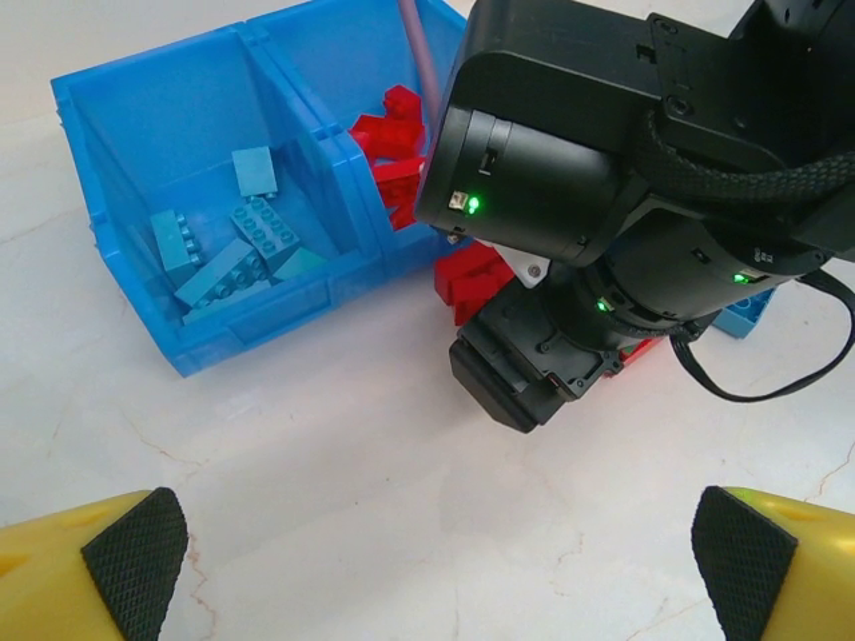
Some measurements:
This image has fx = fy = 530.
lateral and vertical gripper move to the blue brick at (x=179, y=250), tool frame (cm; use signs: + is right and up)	[-19.0, -5.1]
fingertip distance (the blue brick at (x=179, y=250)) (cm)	36.3
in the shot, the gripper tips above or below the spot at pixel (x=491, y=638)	above
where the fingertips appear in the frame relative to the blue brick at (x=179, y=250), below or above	below
